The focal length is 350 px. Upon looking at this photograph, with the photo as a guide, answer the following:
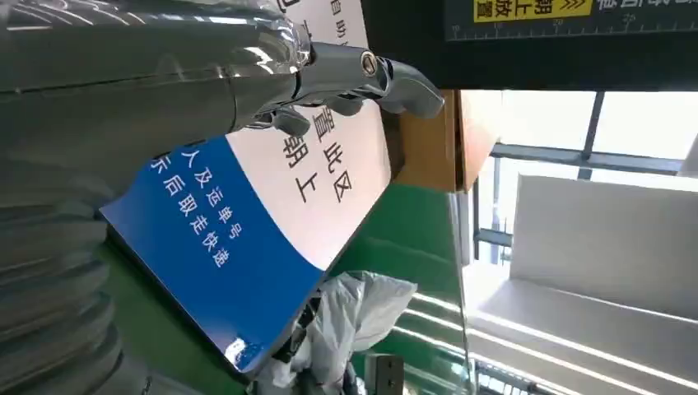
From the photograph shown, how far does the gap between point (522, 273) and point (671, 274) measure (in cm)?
81.8

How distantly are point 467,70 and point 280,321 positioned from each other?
30.5cm

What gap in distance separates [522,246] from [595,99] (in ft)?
3.346

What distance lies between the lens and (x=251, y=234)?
29.2cm

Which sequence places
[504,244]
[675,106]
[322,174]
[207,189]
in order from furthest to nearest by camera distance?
[504,244] > [675,106] > [322,174] > [207,189]

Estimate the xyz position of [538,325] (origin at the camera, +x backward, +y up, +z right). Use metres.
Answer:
(-2.325, -0.841, 1.221)

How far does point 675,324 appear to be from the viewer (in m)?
2.159

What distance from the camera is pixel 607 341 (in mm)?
2173

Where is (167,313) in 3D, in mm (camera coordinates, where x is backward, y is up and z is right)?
(-248, -81, -133)

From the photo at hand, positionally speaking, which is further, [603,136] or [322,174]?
[603,136]

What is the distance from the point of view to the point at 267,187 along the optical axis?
298 millimetres

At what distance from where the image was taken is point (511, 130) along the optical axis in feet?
7.507

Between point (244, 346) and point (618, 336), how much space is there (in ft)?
8.735

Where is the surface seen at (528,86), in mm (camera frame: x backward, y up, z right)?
(-330, 106, 164)

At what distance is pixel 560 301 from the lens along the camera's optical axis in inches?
94.77

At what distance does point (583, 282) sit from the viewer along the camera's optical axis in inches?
92.22

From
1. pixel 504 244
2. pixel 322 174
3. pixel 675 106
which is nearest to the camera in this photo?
pixel 322 174

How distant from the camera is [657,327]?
7.121 feet

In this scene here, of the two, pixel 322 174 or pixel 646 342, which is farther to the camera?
pixel 646 342

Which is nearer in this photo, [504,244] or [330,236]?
[330,236]

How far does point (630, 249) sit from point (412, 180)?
223.1 centimetres

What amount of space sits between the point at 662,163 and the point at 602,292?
2.945 ft

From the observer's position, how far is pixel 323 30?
323mm
